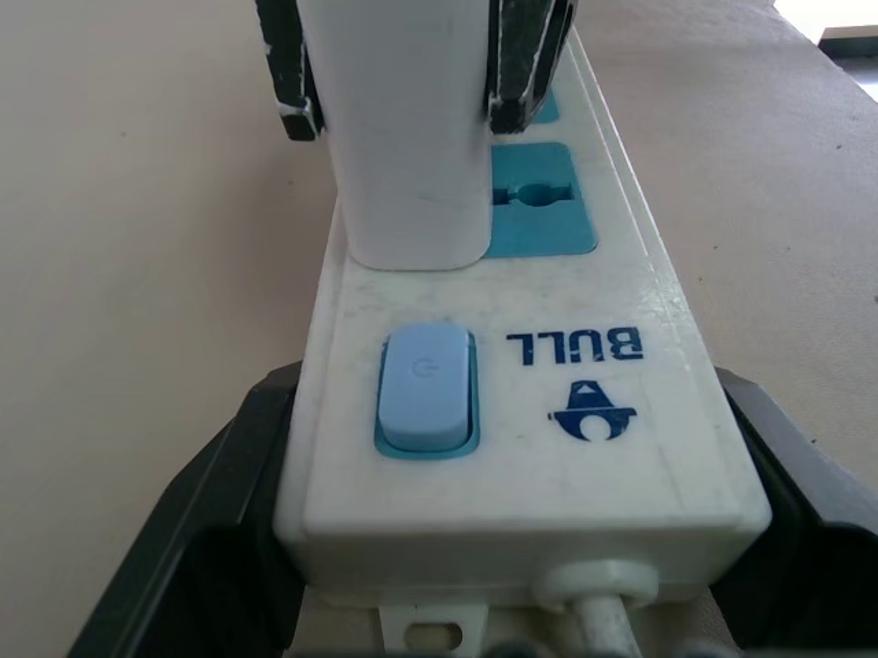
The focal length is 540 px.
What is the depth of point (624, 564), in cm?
6.4
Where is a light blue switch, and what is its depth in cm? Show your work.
Position in the image: (425, 380)
Edges: (382, 387), (468, 387)
Apparent span = 468 - 382 = 86 px
True span ≈ 1.1 cm
Depth = focal length × true span / apparent span = 540 × 1.1 / 86 = 6.9 cm
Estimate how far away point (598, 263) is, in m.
0.08
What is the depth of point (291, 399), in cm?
8.0
